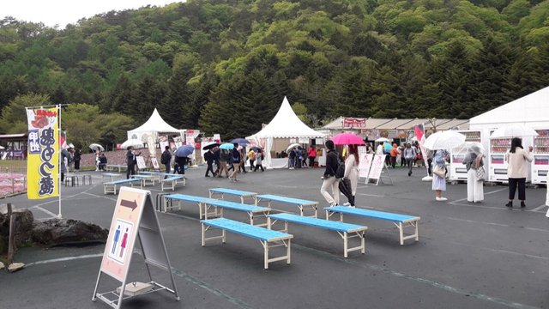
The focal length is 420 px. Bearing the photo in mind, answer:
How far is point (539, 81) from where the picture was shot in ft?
121

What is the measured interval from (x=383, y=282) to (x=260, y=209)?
3542 millimetres

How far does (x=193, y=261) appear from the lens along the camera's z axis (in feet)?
21.4

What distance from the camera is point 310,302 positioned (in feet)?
15.6

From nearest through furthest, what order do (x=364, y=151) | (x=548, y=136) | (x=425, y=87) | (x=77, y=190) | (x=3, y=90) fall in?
(x=548, y=136), (x=77, y=190), (x=364, y=151), (x=425, y=87), (x=3, y=90)

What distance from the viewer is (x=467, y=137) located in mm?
16969

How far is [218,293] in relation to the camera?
5074 millimetres

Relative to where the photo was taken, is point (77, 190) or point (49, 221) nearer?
point (49, 221)

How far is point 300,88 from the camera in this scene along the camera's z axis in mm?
62094

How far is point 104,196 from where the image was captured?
14836 mm

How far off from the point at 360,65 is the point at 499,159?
4881 centimetres

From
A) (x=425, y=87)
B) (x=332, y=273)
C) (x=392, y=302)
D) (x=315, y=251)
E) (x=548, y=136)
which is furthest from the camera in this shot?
(x=425, y=87)

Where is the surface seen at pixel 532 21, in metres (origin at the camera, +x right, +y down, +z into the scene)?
(34.12, -17.66, 55.41)

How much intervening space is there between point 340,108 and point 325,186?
144 feet

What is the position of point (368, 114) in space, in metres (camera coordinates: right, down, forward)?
(11.47, -4.87, 51.09)

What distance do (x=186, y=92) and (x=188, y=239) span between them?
5990 cm

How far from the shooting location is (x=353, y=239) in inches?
301

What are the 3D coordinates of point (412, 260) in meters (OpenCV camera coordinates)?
(2.09, 1.60, 6.34)

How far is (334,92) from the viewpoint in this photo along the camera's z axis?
186 ft

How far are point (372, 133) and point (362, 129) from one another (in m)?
0.89

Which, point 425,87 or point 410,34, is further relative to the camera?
point 410,34

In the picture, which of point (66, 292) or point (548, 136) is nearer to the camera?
point (66, 292)

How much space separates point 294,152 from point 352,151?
1710 centimetres
